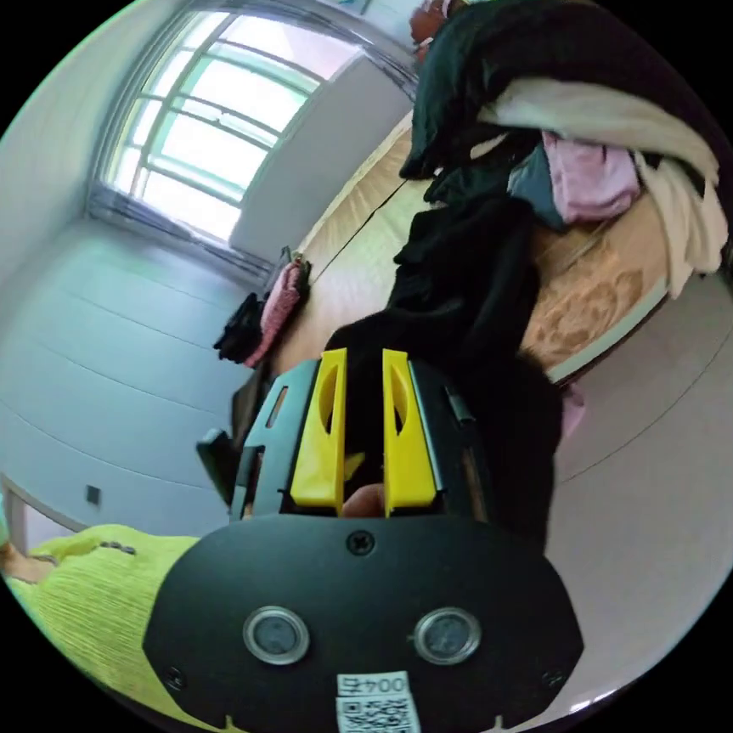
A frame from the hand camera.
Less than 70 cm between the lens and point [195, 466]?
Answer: no
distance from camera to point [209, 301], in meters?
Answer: approximately 2.266 m
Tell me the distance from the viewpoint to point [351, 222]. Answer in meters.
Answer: approximately 1.128 m
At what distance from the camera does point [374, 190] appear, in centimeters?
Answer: approximately 105.2 cm
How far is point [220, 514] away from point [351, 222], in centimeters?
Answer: approximately 214.4 cm
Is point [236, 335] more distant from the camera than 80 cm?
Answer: yes
